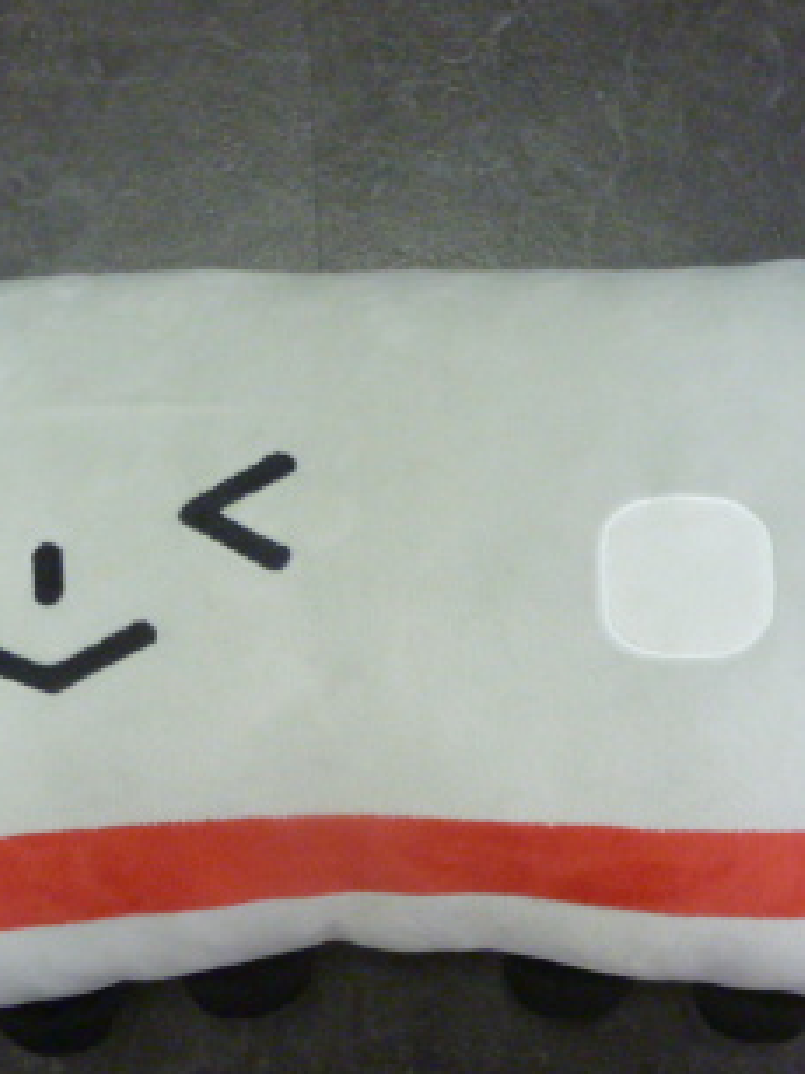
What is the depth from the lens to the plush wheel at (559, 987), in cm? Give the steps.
Opposite edges: (503, 965), (627, 995)
Real span across the line of sight ≈ 4.5 cm
Apparent span = √((627 - 503)² + (995 - 965)²) = 128 px
Focal length ≈ 1550 px
Depth = focal length × real span / apparent span = 1550 × 4.5 / 128 = 54.5 cm
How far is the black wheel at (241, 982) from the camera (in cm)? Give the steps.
Opposite edges: (187, 992), (313, 963)
Real span across the line of sight ≈ 4.6 cm
Apparent span = √((313 - 187)² + (992 - 963)²) = 129 px
Depth = focal length × real span / apparent span = 1550 × 4.6 / 129 = 55.3 cm
